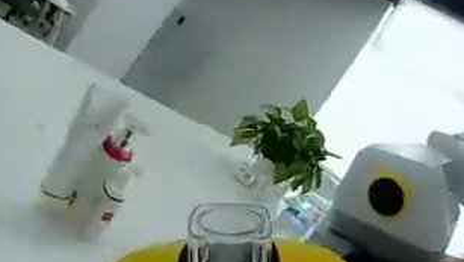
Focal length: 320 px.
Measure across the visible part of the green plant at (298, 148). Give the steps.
True size: about 30.8 cm
Edge pixels: (259, 115), (321, 168)
Size in the image = sqrt((321 - 259)^2 + (168 - 115)^2) = 82 px
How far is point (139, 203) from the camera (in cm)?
53.9
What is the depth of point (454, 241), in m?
1.692
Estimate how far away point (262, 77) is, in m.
2.945
